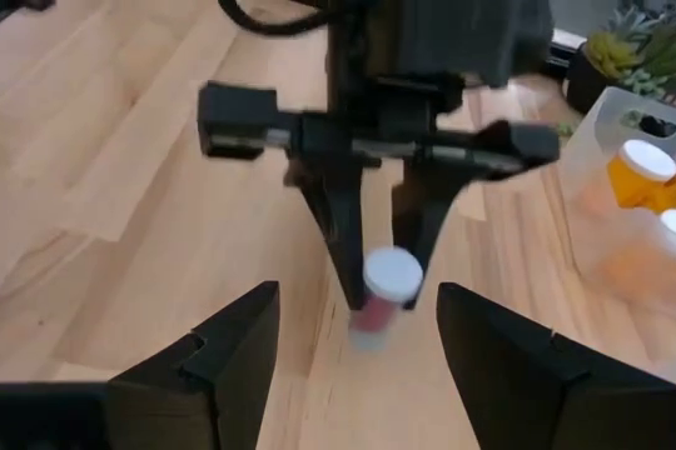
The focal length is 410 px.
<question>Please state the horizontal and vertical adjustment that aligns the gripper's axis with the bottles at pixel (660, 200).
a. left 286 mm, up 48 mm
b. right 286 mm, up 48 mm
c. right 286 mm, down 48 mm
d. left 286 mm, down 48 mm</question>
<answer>c. right 286 mm, down 48 mm</answer>
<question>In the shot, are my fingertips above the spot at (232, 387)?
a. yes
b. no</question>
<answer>a. yes</answer>
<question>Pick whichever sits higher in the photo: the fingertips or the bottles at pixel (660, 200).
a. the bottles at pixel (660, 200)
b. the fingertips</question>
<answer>a. the bottles at pixel (660, 200)</answer>
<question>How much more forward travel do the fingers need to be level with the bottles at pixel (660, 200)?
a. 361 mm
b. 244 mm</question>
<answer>b. 244 mm</answer>
